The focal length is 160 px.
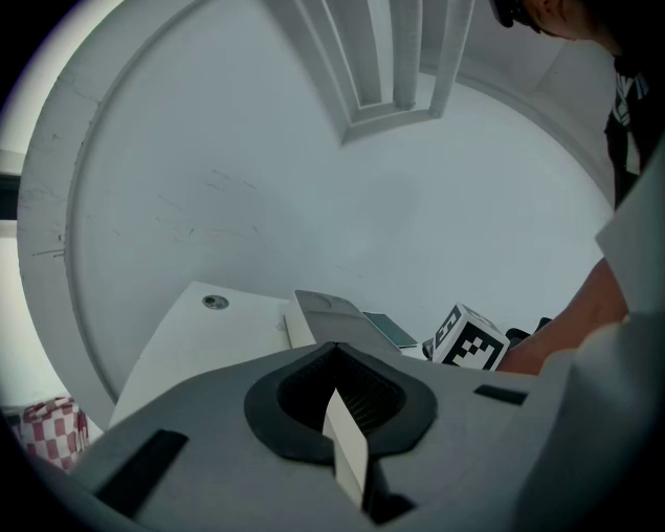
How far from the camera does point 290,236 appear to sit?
2.503 ft

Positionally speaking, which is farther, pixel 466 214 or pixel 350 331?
pixel 466 214

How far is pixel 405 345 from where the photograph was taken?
1.618 ft

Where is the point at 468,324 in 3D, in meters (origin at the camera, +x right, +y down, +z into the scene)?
(0.148, 0.064, 0.134)

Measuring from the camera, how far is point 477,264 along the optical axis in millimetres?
634

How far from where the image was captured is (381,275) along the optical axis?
0.782m

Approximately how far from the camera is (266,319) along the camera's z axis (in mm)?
378

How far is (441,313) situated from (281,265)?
0.855 meters

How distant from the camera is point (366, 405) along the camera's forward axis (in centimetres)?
6.6

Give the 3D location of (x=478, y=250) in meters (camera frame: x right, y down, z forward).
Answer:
(0.738, -0.077, 0.631)

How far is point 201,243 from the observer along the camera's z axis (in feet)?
1.232

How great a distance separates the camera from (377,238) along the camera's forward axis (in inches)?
30.84

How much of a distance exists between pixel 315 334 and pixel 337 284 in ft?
1.920

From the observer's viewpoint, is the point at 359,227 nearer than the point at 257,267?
No

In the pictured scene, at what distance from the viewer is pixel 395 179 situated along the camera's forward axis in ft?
2.447

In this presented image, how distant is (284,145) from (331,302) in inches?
22.71

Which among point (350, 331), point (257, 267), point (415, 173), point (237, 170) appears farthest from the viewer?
point (415, 173)

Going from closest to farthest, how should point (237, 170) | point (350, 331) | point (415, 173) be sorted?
point (350, 331) → point (237, 170) → point (415, 173)

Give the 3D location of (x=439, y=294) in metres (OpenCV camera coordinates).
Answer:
(0.535, 0.145, 0.697)

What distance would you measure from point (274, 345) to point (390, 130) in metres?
1.168

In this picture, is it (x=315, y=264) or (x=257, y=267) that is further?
(x=315, y=264)

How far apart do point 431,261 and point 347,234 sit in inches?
17.97

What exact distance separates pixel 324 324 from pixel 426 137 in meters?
1.090
